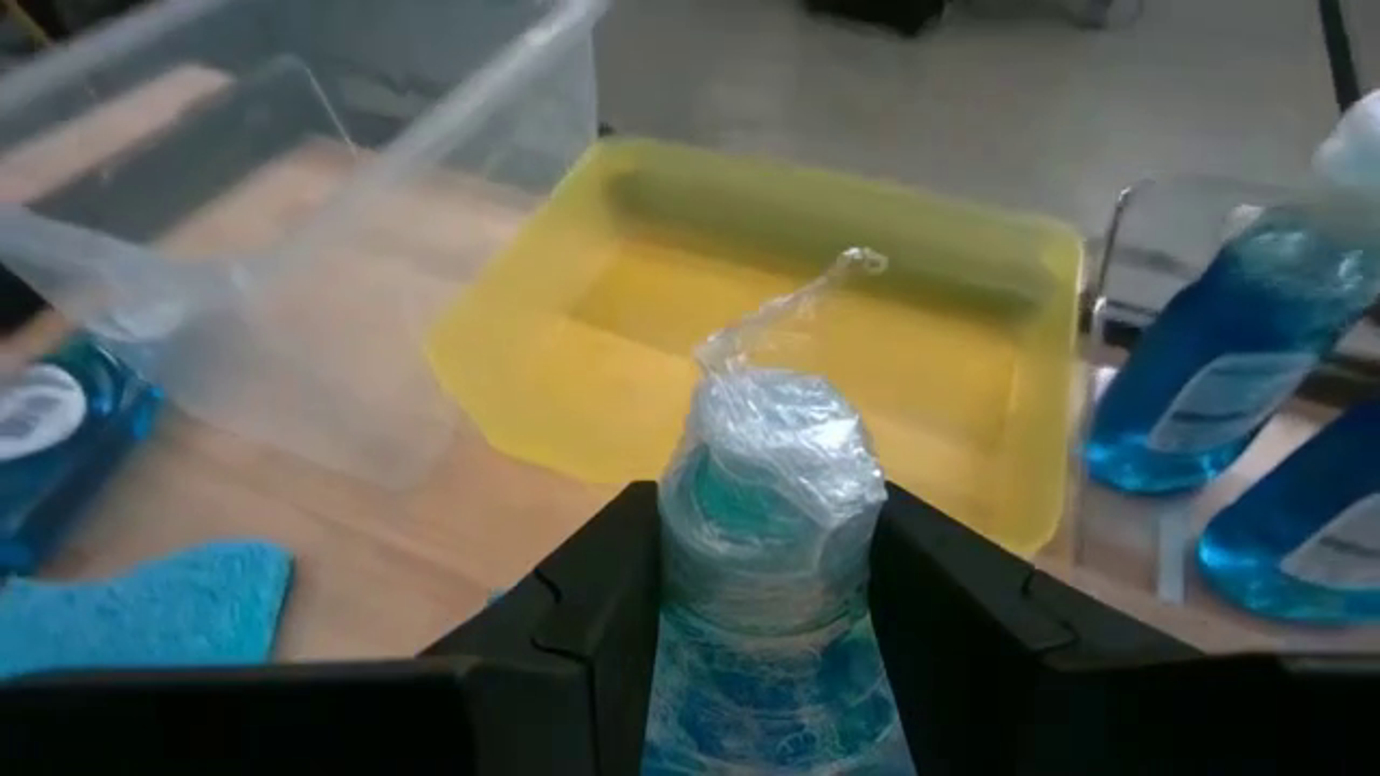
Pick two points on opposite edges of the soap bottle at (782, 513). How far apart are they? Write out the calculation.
True size ≈ 2.9 cm
Edge pixels: (660, 513), (878, 513)
Apparent size = 878 - 660 = 218 px
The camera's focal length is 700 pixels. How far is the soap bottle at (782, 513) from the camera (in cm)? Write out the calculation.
Depth = focal length × true size / apparent size = 700 × 2.9 / 218 = 9.3 cm
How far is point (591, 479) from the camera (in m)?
0.327
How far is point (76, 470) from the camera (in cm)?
30.5
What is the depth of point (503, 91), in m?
0.273
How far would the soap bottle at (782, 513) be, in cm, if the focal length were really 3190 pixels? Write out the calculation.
Depth = focal length × true size / apparent size = 3190 × 2.9 / 218 = 42.4 cm
